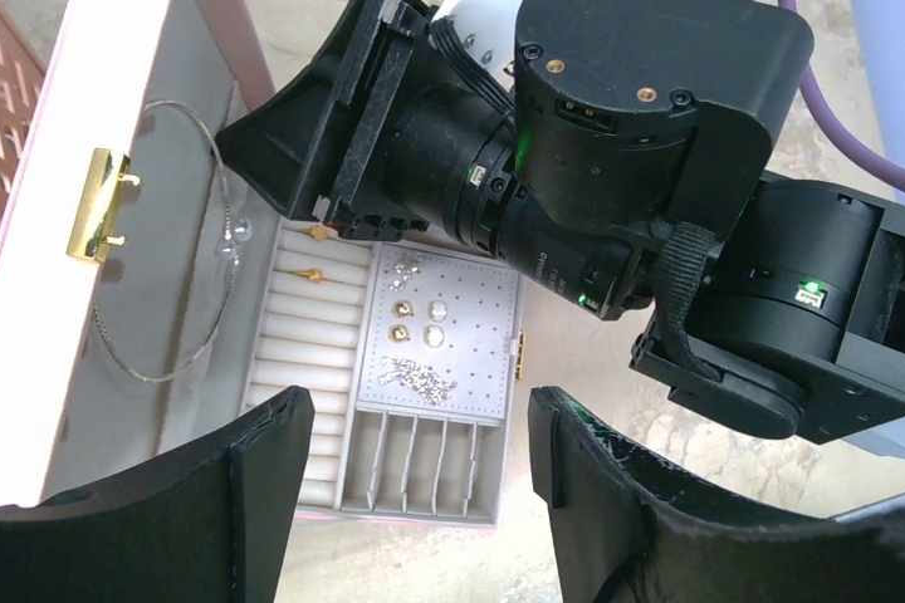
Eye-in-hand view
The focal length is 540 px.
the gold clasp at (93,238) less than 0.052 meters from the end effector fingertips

No.

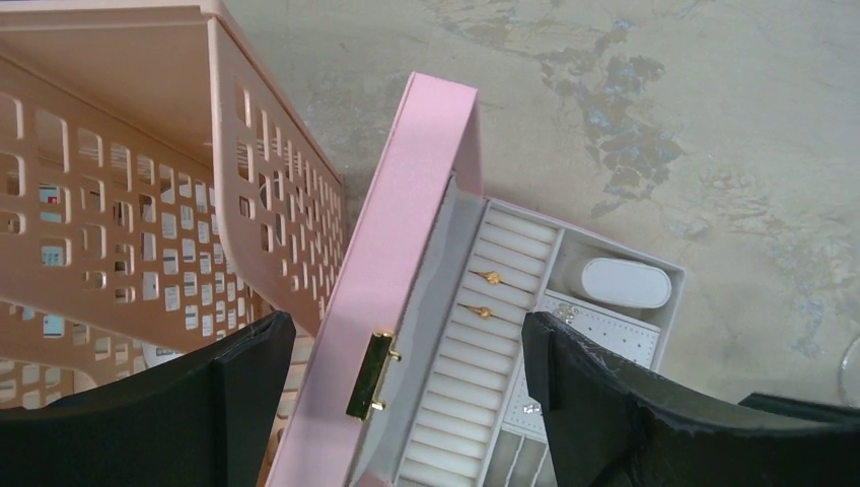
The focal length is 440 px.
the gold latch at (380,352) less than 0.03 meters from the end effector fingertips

Yes.

